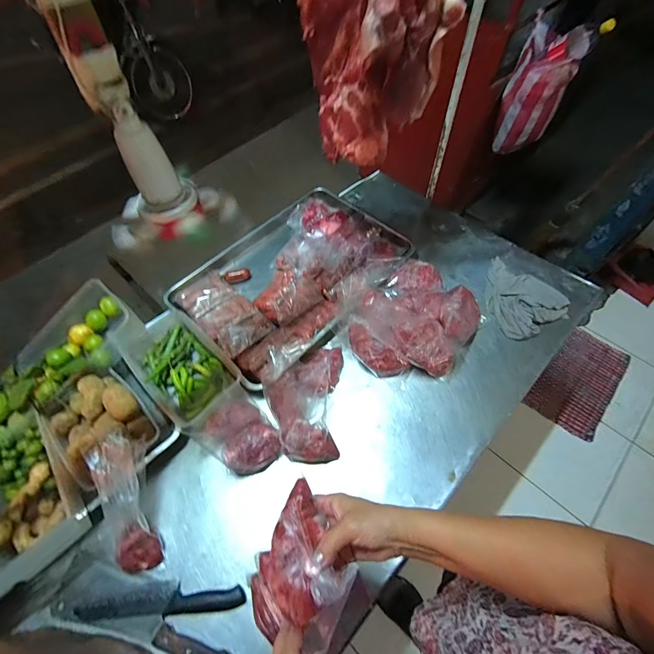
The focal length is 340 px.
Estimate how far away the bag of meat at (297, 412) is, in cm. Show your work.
Opposite edges: (317, 350), (316, 464)
True size across the line of sight ≈ 23.8 cm
Size in the image = sqrt((317 - 316)^2 + (464 - 350)^2) = 114 px
Depth = focal length * true size / size in the image = 340 * 23.8 / 114 = 71.0 cm
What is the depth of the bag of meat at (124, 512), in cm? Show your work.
Opposite edges: (108, 436), (148, 571)
True size across the line of sight ≈ 24.8 cm
Size in the image = sqrt((148 - 108)^2 + (571 - 436)^2) = 141 px
Depth = focal length * true size / size in the image = 340 * 24.8 / 141 = 59.8 cm
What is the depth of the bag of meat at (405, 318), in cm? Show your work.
Opposite edges: (435, 267), (365, 368)
True size across the line of sight ≈ 28.4 cm
Size in the image = sqrt((435 - 365)^2 + (368 - 267)^2) = 123 px
Depth = focal length * true size / size in the image = 340 * 28.4 / 123 = 78.5 cm
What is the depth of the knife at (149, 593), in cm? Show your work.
Opposite edges: (55, 605), (243, 589)
True size across the line of sight ≈ 31.4 cm
Size in the image = sqrt((243 - 55)^2 + (605 - 589)^2) = 189 px
Depth = focal length * true size / size in the image = 340 * 31.4 / 189 = 56.5 cm
